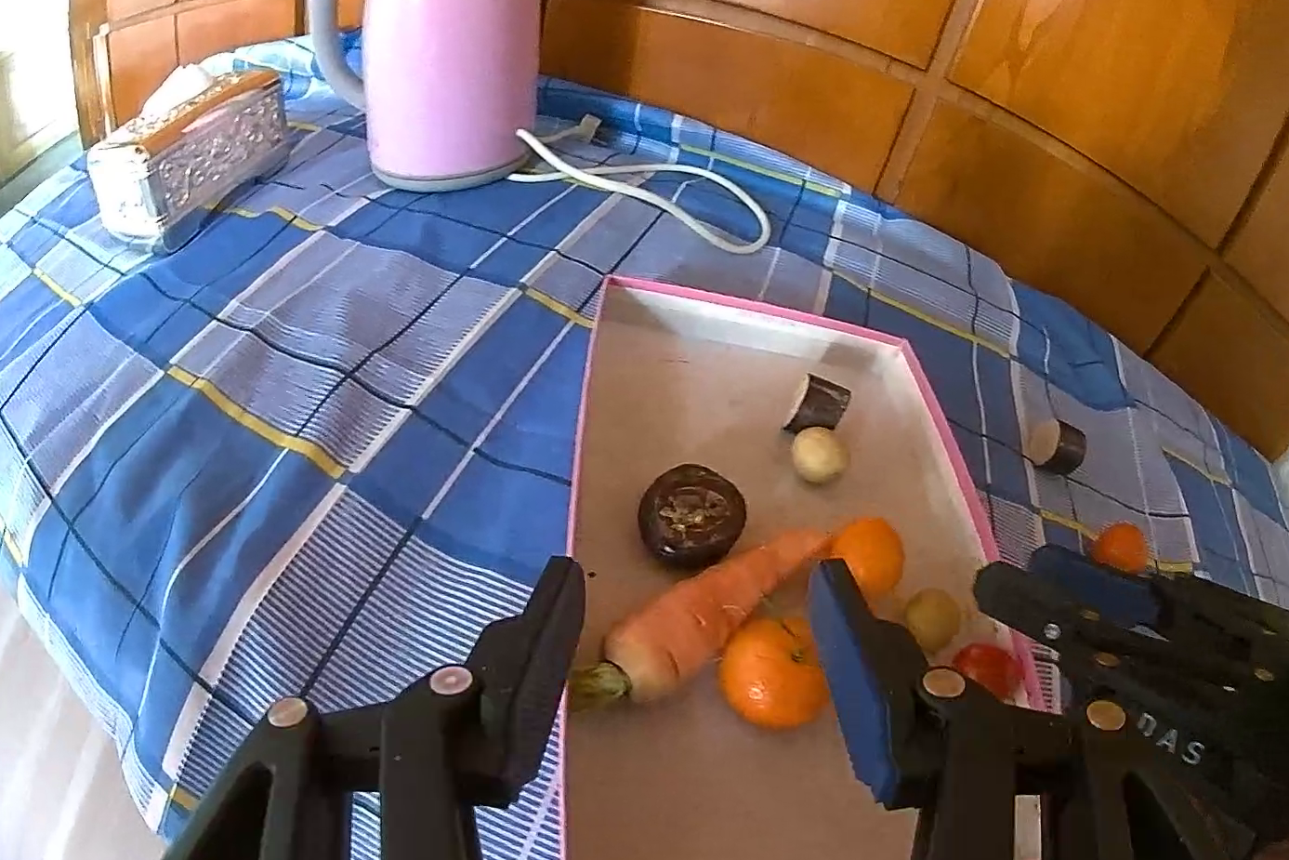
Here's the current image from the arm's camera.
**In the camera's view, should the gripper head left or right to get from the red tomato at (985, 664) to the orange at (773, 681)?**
Left

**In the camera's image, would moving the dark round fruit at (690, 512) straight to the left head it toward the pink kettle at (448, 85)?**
Yes

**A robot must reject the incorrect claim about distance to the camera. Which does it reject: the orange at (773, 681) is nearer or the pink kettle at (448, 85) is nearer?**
The pink kettle is nearer

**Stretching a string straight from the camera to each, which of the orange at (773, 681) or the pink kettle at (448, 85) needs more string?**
The pink kettle

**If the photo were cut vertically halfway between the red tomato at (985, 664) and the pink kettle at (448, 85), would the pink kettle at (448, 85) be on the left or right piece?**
Left

